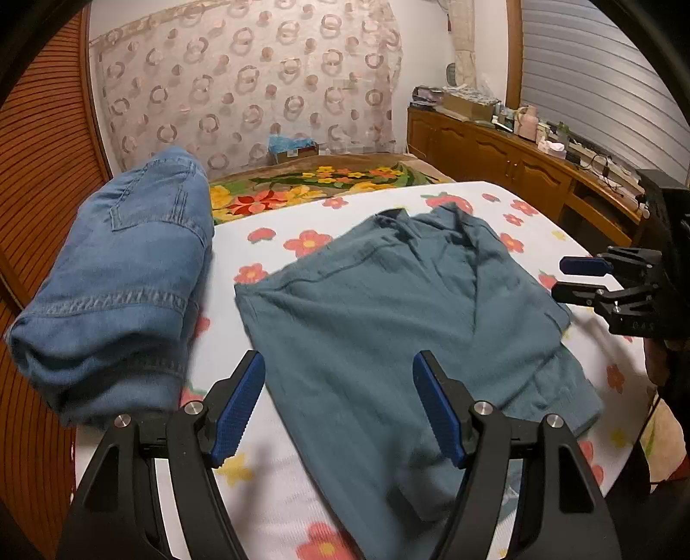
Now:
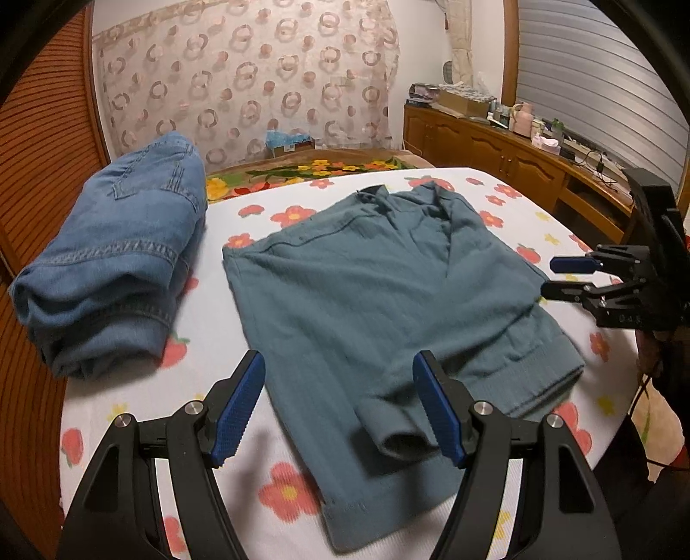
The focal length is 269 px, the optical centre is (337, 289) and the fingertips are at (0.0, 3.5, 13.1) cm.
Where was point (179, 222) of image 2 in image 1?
[185, 261]
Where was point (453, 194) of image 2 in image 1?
[477, 220]
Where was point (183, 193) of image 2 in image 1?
[188, 224]
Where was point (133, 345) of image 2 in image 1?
[147, 404]
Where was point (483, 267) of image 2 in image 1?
[514, 311]
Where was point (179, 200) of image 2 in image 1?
[184, 233]
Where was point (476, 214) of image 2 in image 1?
[500, 242]
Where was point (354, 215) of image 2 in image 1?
[375, 245]
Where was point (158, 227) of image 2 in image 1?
[163, 270]
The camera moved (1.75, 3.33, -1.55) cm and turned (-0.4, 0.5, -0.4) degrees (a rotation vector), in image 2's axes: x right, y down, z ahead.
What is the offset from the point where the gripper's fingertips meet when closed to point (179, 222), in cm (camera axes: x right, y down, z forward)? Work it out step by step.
Same point in image 1: (185, 261)
Lens distortion: too large to triangulate
Estimated depth ≈ 18.9 cm
Right of the camera ≈ -13.1 cm
Down from the camera ≈ -5.5 cm
Offset = (right, down, depth) - fingertips = (-13.1, -5.5, 18.9) - (0.0, 3.5, 13.1) = (-13.1, -9.0, 5.8) cm
Between the fingers? no
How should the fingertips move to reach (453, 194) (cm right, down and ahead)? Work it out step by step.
Same point in image 1: (477, 220)
Lens distortion: too large to triangulate
Estimated depth ≈ 28.1 cm
Right of the camera ≈ 13.7 cm
Down from the camera ≈ -11.1 cm
Offset = (right, down, depth) - fingertips = (13.7, -11.1, 28.1) - (0.0, 3.5, 13.1) = (13.7, -14.6, 15.0) cm
Between the fingers? no
